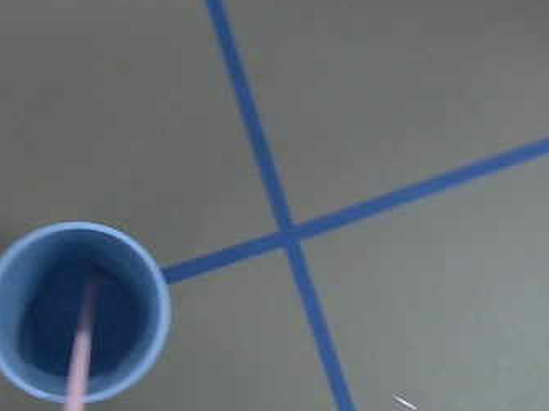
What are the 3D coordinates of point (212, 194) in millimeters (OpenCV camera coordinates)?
(-37, -6, 449)

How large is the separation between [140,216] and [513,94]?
0.252 metres

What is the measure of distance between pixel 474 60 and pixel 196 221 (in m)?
0.208

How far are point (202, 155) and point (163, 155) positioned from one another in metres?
0.023

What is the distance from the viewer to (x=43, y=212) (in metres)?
0.425

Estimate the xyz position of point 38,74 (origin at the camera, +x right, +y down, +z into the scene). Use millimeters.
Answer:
(-135, -75, 435)

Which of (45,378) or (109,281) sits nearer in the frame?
(45,378)

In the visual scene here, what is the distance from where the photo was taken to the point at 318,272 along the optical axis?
45.7 cm

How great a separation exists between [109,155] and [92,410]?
0.146 m

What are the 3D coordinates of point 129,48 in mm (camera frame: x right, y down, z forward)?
(-85, -92, 449)

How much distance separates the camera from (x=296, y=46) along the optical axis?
1.552 ft

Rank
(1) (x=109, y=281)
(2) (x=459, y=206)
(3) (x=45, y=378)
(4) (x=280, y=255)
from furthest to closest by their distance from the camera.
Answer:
(2) (x=459, y=206), (4) (x=280, y=255), (1) (x=109, y=281), (3) (x=45, y=378)

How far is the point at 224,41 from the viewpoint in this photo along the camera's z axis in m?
0.463

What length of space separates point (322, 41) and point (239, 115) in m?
0.071

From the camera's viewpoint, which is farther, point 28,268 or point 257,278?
point 257,278

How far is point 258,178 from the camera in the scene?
0.457 meters

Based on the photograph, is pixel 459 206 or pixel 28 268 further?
pixel 459 206

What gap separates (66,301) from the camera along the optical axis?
420 millimetres

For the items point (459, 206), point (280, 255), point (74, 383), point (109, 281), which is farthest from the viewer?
point (459, 206)

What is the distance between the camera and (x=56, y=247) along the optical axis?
0.359 metres

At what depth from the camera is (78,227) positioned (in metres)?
0.324

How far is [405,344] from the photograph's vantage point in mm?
464

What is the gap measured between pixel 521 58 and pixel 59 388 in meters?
0.356
